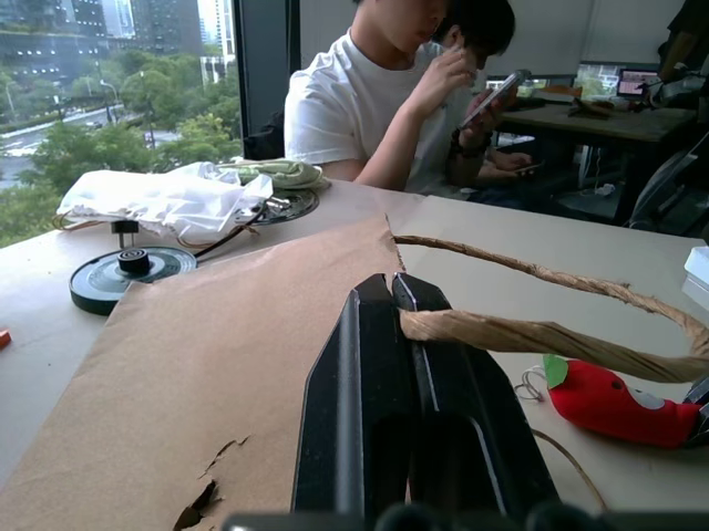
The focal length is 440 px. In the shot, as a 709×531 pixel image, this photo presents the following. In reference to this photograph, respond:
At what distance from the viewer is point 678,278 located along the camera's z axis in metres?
0.503

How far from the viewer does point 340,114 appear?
873mm

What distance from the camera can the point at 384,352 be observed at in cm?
6.4

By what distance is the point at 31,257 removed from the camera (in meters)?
0.508

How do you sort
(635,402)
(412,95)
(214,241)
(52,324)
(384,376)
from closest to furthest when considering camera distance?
(384,376), (635,402), (52,324), (214,241), (412,95)

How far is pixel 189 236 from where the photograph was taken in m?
0.529

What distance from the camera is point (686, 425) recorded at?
0.259 m

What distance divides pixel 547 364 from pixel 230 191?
1.434 feet

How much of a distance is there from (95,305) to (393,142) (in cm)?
57.6

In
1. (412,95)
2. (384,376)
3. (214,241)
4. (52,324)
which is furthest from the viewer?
(412,95)

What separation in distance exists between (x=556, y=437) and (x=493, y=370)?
0.848 feet

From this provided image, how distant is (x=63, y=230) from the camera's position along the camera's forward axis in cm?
57.3

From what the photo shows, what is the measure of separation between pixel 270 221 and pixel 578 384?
0.456 meters

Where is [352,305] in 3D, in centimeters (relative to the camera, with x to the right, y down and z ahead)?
(0.0, 0.6, 7.6)

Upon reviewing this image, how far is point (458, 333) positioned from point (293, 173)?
68.4 cm

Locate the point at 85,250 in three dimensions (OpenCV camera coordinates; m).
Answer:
(-0.324, -0.023, 0.523)

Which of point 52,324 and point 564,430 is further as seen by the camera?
point 52,324

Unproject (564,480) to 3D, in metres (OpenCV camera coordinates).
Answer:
(0.123, 0.124, 0.252)

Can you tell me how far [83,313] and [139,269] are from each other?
6.8 centimetres

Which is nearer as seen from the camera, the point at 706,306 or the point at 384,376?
the point at 384,376

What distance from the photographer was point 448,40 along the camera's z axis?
2.965ft

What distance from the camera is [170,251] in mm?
499

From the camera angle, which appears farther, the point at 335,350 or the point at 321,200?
the point at 321,200
